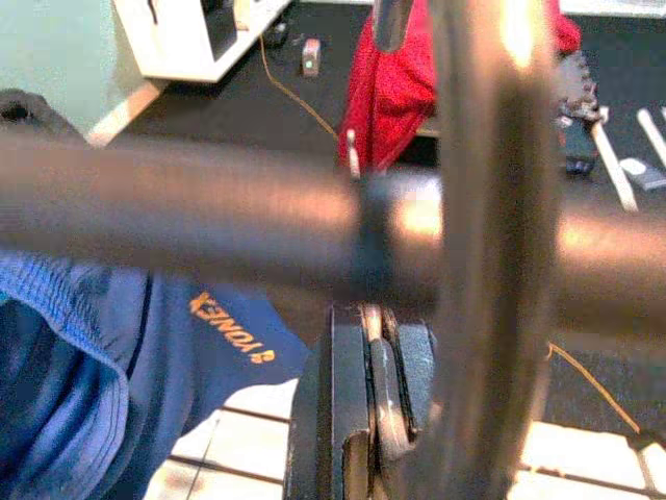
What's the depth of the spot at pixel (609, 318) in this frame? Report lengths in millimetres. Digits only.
59
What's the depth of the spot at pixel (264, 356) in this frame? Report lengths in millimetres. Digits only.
479
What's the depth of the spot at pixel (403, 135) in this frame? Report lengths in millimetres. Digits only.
1102
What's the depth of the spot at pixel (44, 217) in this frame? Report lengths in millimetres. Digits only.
61
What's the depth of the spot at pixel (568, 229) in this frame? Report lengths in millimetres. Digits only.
68
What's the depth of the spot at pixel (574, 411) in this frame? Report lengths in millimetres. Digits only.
891
